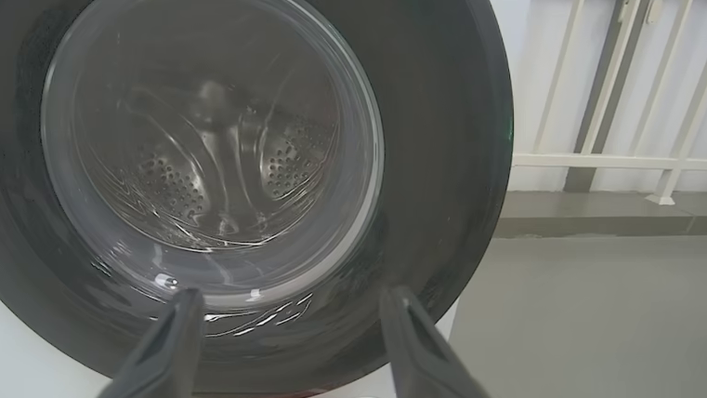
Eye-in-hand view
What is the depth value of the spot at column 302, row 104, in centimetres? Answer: Roughly 48.2 centimetres
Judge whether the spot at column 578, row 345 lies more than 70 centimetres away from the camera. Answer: Yes
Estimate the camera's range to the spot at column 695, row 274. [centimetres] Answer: Roughly 156.7 centimetres
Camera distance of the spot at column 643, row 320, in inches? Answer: Roughly 48.8 inches
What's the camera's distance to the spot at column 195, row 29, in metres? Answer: Roughly 0.419 metres
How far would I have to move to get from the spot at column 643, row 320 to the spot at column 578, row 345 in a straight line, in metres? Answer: Roughly 0.295 metres
